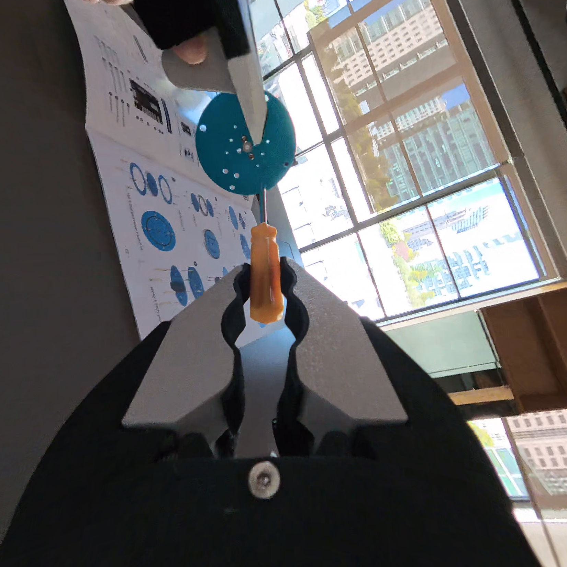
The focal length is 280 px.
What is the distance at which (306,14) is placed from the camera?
374.0 centimetres

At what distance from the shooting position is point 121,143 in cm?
24.1

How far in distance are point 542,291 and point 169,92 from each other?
316.4 cm

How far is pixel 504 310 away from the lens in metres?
2.769

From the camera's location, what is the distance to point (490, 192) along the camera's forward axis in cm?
306.1

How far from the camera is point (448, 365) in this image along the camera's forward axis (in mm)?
2873

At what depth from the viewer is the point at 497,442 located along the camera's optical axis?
9.983 feet

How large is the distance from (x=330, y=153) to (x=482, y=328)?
8.679 ft

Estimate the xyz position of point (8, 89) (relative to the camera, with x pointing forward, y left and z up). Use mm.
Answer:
(167, 175, 122)

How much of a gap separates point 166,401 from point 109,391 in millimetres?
16

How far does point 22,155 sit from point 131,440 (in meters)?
0.199

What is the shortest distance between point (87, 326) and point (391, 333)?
125.88 inches

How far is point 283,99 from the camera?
3881 millimetres

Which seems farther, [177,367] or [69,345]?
[69,345]

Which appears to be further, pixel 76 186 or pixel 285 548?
pixel 76 186

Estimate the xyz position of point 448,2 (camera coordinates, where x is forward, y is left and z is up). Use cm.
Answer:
(292.1, -163.6, 281.5)

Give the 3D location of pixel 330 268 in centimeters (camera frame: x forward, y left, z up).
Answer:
(372.3, -59.9, 19.2)

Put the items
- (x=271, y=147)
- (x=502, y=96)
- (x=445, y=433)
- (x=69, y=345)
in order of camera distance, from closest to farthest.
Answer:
1. (x=445, y=433)
2. (x=69, y=345)
3. (x=271, y=147)
4. (x=502, y=96)

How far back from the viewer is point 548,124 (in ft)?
8.689

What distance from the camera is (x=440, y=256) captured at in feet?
10.680

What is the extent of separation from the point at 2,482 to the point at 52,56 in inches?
11.13

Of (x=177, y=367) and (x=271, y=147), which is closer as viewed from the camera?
(x=177, y=367)

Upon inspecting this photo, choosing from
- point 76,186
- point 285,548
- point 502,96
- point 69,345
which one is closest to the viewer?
point 285,548
